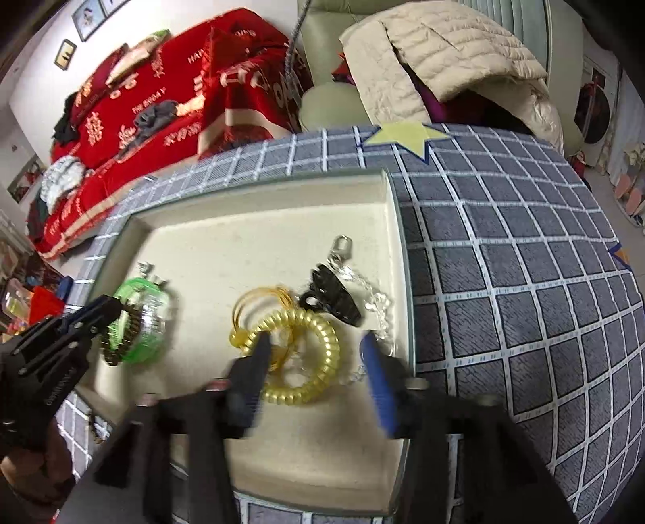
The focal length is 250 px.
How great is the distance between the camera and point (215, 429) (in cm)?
5.5

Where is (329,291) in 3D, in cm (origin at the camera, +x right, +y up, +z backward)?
(0.8, -0.9, -13.9)

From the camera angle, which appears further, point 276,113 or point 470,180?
point 276,113

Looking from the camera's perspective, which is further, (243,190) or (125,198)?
(125,198)

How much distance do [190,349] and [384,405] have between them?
0.464ft

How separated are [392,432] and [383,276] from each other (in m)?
0.11

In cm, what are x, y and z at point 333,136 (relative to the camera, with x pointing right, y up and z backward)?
(2.2, 17.0, -27.0)

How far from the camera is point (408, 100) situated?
368mm

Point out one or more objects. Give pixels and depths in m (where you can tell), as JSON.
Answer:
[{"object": "clear bead chain", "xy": [379, 306]}, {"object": "beaded bracelet", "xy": [95, 427]}, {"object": "yellow bead ring", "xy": [258, 306]}, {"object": "tray floor", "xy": [242, 226], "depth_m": 0.213}, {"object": "yellow coil hair tie", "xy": [306, 355]}]

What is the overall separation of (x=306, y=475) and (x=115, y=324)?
0.624 ft

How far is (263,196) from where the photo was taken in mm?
203

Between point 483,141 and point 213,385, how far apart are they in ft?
1.16

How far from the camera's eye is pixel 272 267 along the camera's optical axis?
0.595ft

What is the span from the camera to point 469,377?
114 mm

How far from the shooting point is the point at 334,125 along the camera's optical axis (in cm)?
43.7

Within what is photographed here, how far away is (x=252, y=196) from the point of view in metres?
0.20

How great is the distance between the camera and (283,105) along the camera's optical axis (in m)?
0.69

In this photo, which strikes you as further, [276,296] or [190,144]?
[190,144]
